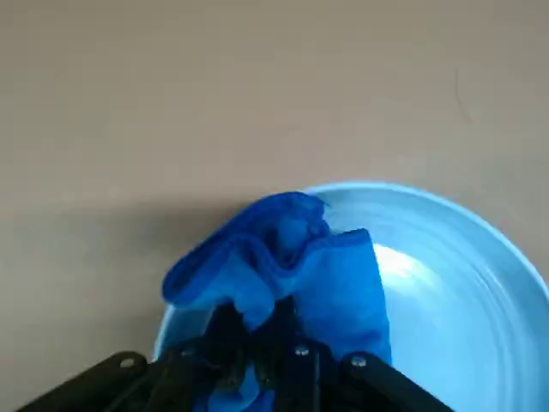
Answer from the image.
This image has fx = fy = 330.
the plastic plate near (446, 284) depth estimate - 16.7 centimeters
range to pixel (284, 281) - 12.8 centimeters
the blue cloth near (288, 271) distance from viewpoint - 13.0 centimeters
